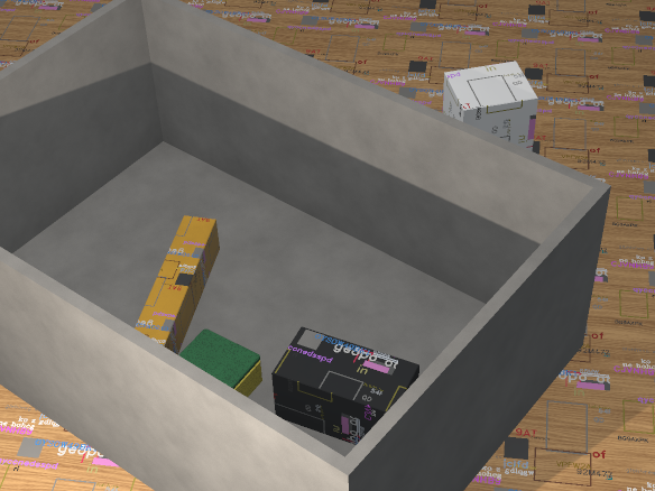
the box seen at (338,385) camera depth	1.1 metres
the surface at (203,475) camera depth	1.1 metres
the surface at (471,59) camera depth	1.6 metres
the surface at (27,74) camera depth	1.3 metres
